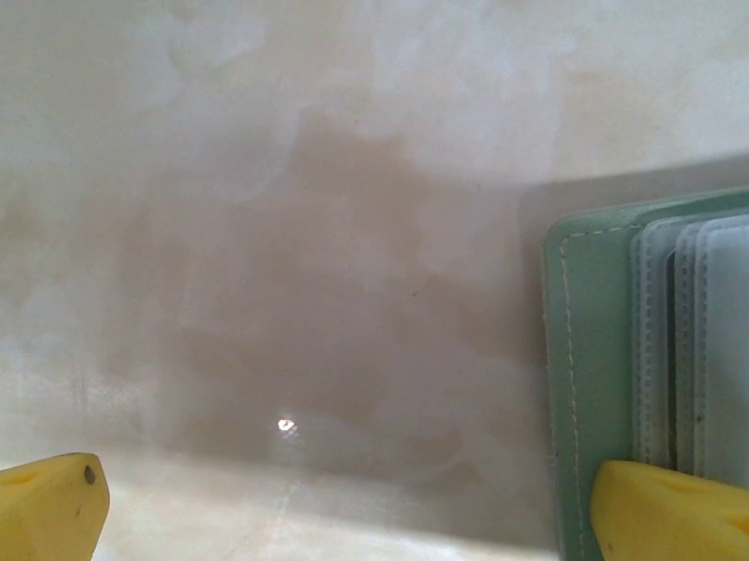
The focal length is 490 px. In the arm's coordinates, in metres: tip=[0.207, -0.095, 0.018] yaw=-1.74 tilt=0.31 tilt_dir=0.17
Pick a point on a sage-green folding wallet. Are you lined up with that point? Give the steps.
Sage-green folding wallet: at (590, 287)
Going straight down, the gripper lands at: (353, 456)
Gap right in the image ≈ 0.044 m
Gap up in the image ≈ 0.038 m
Image right, in the arm's axes = (cos(yaw), sin(yaw)) = (cos(-1.74), sin(-1.74)) = (-0.168, -0.986)
Image up, in the arm's axes = (-sin(yaw), cos(yaw)) = (0.986, -0.168)
Move = gap right · image right + gap up · image up = 0.044 · (-0.168, -0.986) + 0.038 · (0.986, -0.168) = (0.030, -0.050) m
Target = tip + move = (0.207, -0.095) + (0.030, -0.050) = (0.237, -0.145) m
Distance to move = √(0.030² + (-0.050)²) = 0.058 m
Lined up (within 0.02 m)? 0.058 ≥ 0.02, so no
